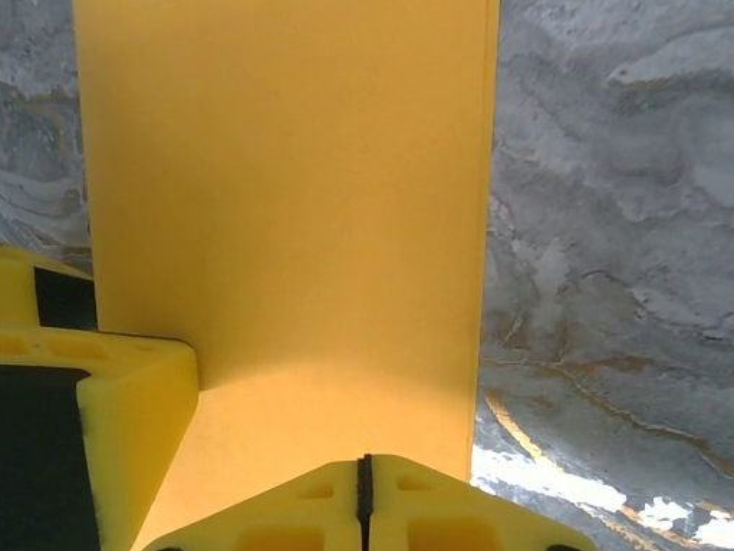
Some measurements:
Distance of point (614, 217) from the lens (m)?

0.094

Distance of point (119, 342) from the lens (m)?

0.108

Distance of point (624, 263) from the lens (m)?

0.095

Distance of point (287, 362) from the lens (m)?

0.123

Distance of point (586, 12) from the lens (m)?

0.090

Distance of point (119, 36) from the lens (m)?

0.113

